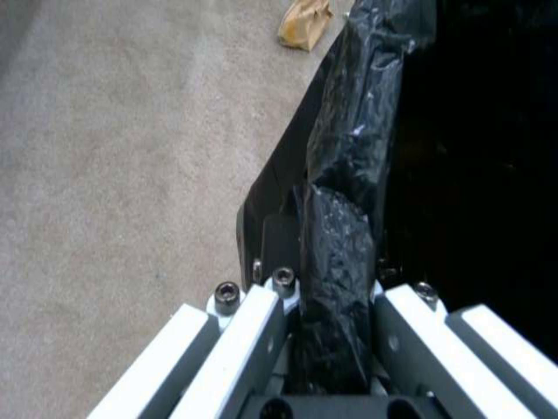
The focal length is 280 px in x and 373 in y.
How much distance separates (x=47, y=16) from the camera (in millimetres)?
599

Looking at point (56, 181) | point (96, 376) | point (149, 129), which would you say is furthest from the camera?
point (149, 129)

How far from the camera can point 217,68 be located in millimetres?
665

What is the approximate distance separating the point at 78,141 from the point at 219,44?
35.3 cm

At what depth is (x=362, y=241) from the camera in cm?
8.8

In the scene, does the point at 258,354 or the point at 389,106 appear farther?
the point at 389,106

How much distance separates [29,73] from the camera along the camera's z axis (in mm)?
545

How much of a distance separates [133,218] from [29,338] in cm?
18.5

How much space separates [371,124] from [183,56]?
66.1cm

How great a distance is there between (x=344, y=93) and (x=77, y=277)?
19.18 inches

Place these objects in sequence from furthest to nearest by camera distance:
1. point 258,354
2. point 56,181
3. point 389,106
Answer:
1. point 56,181
2. point 389,106
3. point 258,354

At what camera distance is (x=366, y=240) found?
0.089 meters

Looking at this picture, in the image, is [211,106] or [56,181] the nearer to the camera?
[56,181]

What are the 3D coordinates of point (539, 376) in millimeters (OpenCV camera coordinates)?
(57, 27, 61)

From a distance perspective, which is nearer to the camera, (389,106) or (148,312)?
(389,106)

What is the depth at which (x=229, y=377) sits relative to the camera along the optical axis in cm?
6.4

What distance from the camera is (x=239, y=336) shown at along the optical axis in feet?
0.243

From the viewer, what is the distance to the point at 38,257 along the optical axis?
43.3 cm

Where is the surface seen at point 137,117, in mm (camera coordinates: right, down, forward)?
(-280, -138, 567)

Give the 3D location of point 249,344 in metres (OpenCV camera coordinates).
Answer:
(-0.007, 0.026, 0.072)

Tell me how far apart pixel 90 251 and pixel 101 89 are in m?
0.265

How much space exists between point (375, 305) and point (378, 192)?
27 millimetres

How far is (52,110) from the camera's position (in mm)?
528
